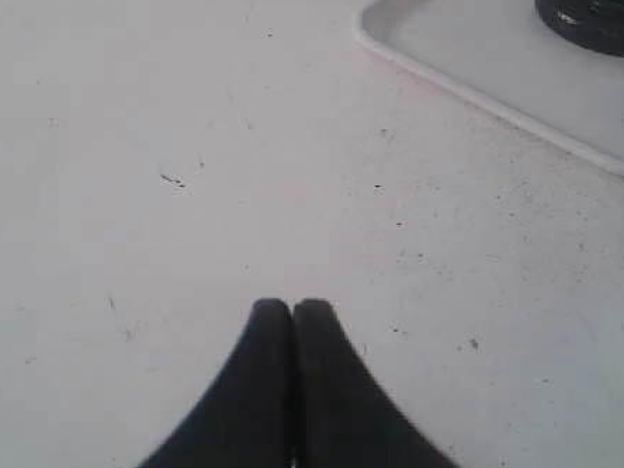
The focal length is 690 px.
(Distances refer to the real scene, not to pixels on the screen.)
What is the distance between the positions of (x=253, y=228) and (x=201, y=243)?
0.88 inches

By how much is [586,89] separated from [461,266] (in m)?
0.146

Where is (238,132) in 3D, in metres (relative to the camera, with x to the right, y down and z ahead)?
(-0.035, -0.048, 0.323)

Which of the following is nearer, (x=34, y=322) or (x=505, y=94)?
(x=34, y=322)

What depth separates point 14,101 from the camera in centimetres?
33.2

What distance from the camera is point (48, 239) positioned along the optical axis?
0.894 feet

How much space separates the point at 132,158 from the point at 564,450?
0.669ft

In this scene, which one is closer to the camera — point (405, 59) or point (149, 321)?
point (149, 321)

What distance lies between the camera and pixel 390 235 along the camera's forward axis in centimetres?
28.4

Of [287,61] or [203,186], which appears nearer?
[203,186]

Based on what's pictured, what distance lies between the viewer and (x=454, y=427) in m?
0.229

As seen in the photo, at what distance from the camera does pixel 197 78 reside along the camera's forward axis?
35.1 centimetres

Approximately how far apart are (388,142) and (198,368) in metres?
0.144

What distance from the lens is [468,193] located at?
0.302 meters

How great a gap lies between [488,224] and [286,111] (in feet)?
0.366

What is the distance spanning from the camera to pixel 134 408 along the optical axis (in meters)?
0.226

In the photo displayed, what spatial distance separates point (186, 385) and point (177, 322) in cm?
2.5

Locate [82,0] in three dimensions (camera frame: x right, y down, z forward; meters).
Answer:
(-0.138, -0.140, 0.400)

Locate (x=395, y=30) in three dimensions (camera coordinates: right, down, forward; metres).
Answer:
(0.048, -0.118, 0.393)

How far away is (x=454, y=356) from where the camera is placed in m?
0.247

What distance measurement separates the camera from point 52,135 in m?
0.316
